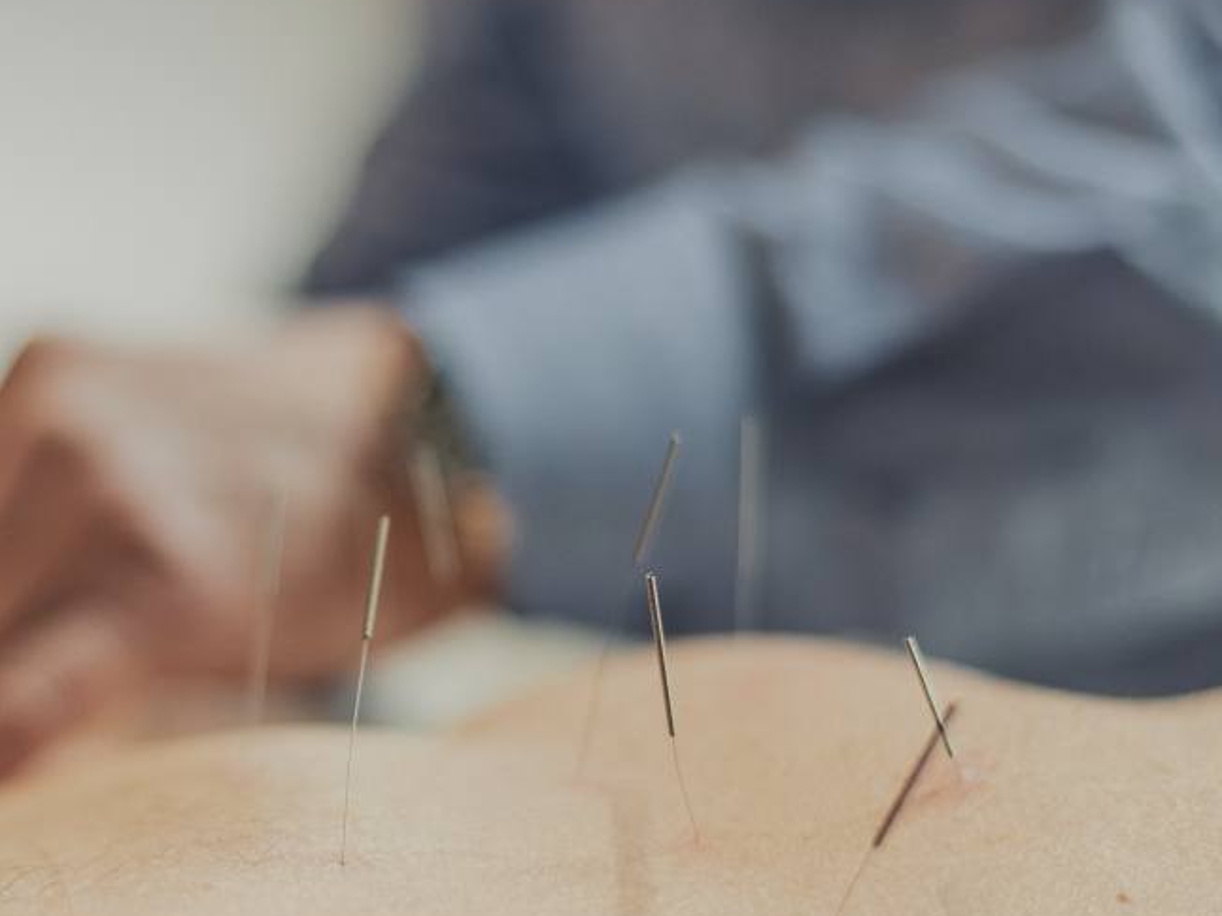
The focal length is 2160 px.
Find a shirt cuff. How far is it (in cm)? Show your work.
Location: (603, 399)
Edges: (582, 214), (635, 626)
Size in the image = √((635 - 582)² + (626 - 214)²) = 415 px
Actual size ≈ 8.8 cm
Depth = focal length · actual size / size in the image = 2160 · 8.8 / 415 = 45.8 cm
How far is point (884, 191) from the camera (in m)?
0.468
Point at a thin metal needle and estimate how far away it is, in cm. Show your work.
Location: (363, 677)
Edges: (340, 867), (384, 514)
Size in the image = √((384 - 340)² + (867 - 514)²) = 356 px
Actual size ≈ 4.6 cm
Depth = focal length · actual size / size in the image = 2160 · 4.6 / 356 = 27.9 cm
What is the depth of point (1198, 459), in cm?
42.9
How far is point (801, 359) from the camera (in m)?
0.466
